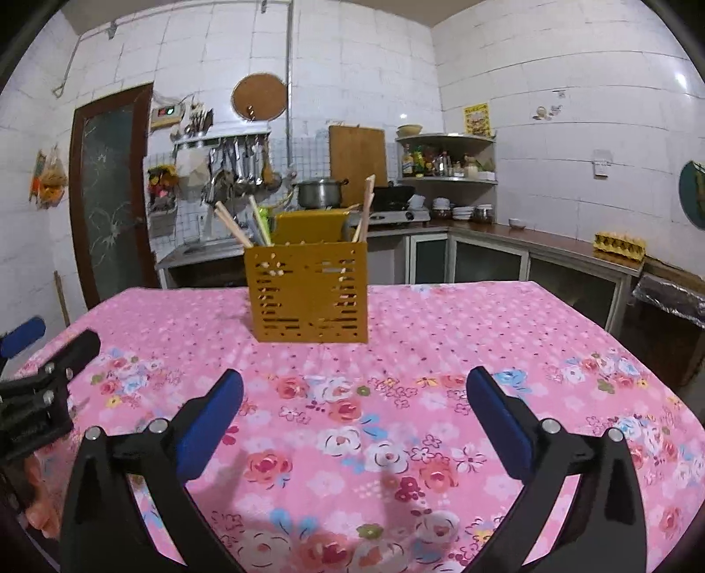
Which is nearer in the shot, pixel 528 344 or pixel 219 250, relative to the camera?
pixel 528 344

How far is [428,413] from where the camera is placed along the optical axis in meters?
0.221

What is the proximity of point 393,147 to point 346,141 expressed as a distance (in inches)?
15.47

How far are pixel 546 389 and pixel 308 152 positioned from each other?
174.3cm

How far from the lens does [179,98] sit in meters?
1.088

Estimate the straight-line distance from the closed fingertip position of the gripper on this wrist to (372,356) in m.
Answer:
0.189

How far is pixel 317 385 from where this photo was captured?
266 millimetres

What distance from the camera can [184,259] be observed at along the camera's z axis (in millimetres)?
943

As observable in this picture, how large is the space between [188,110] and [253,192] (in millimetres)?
720

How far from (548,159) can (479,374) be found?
1.843 meters

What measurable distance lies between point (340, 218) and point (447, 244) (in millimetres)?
1279

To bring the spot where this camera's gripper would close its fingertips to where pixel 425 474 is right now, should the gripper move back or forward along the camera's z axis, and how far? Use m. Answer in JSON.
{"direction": "forward", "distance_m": 0.029}

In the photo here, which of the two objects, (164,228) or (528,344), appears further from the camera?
(164,228)

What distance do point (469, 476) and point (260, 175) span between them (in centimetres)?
164.8

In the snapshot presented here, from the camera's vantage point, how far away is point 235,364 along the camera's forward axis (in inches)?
11.65

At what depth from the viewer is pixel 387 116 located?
1724 millimetres

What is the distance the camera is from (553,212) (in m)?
1.314

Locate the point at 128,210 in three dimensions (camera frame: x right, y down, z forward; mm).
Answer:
(-1370, -485, 1179)

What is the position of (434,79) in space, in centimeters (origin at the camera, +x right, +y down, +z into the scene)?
(71.3, -185.2, 178.1)

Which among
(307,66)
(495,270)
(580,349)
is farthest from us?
(307,66)

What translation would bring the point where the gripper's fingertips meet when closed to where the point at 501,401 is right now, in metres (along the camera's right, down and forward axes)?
(0.049, 0.002, -0.052)

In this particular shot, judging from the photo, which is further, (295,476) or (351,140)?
(351,140)

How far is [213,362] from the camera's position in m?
0.295

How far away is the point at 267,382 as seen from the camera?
0.875ft

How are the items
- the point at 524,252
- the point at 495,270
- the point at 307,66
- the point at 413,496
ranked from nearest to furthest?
the point at 413,496 < the point at 524,252 < the point at 495,270 < the point at 307,66

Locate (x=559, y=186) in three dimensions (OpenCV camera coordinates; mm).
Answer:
(1265, -636, 1224)

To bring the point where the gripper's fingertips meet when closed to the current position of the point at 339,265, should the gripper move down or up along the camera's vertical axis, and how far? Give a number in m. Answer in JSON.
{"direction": "up", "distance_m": 0.065}
